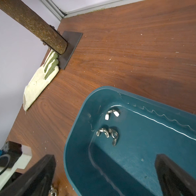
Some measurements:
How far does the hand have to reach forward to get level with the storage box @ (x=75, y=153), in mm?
90 millimeters

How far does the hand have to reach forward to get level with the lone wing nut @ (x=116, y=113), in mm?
135 millimeters

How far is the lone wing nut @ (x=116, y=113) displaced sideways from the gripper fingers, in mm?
34 millimeters right

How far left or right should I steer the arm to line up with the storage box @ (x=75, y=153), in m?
0.050 meters left

